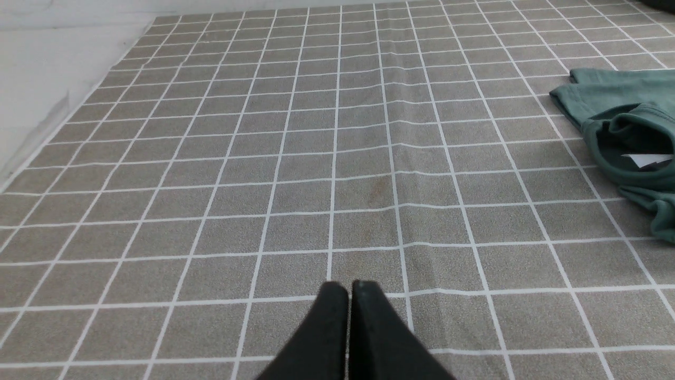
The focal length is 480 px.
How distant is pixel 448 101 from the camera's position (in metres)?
0.47

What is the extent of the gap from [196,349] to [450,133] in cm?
27.5

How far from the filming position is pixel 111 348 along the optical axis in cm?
27.4

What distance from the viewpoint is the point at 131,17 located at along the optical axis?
737 mm

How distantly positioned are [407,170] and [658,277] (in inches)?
7.03

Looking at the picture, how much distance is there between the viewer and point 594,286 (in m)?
0.28

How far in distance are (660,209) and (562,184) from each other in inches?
2.99

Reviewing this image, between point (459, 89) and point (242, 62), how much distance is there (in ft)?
0.86

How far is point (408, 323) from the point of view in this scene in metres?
0.27

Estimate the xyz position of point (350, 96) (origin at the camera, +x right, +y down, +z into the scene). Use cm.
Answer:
(1.2, -10.3, 48.9)

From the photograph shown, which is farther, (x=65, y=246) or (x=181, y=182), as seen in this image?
(x=181, y=182)

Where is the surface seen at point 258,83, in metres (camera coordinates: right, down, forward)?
(-0.090, -0.125, 0.529)

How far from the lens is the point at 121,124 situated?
1.569ft

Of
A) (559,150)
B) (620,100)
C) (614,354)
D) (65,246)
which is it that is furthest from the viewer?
(620,100)

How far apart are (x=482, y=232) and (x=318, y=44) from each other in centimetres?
37.4

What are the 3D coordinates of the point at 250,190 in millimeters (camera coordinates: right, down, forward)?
(-71, -5, 378)

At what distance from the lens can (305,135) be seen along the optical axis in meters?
0.44

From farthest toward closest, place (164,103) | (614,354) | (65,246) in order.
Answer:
(164,103) > (65,246) > (614,354)

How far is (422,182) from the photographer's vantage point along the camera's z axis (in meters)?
0.37

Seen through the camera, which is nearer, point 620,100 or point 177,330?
point 177,330

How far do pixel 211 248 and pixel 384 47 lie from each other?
36.0cm

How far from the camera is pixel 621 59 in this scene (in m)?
0.51

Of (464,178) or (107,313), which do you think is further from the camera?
(464,178)
